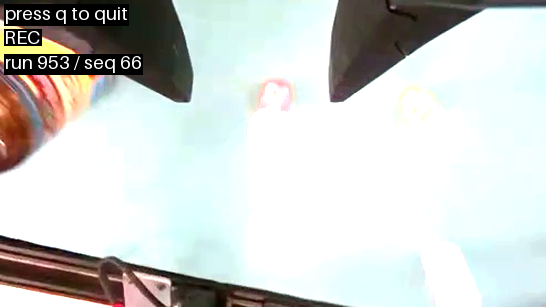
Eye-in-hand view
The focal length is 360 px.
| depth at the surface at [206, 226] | 353 millimetres |
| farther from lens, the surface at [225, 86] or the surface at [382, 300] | the surface at [382, 300] |
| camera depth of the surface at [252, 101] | 278 millimetres |
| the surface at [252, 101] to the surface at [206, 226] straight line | 142 millimetres |
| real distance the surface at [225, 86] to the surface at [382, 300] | 283 millimetres |
